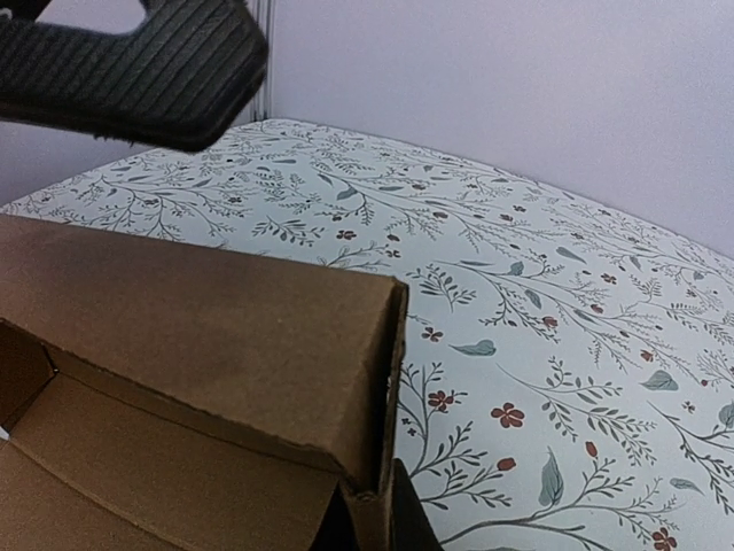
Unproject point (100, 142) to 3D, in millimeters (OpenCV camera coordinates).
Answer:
(-390, -189, 456)

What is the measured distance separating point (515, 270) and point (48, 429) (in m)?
0.329

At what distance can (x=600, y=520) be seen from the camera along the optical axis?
0.419 ft

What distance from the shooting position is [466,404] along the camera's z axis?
0.608ft

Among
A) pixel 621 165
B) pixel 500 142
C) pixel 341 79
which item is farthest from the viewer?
pixel 341 79

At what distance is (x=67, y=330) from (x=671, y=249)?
1.762 ft

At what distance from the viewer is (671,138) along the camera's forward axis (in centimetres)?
39.0

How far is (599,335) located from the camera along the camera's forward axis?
23.6 centimetres

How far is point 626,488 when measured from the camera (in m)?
0.140

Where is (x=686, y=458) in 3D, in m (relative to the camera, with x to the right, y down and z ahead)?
(0.175, 0.102, 0.149)

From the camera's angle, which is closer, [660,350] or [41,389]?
[41,389]

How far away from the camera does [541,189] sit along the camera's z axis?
1.603 feet

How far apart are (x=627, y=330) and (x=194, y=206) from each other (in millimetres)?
392

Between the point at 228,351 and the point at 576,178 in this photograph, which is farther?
the point at 576,178

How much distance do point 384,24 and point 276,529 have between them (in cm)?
64.8

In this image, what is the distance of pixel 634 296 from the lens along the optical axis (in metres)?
0.282

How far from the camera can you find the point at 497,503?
0.139 m
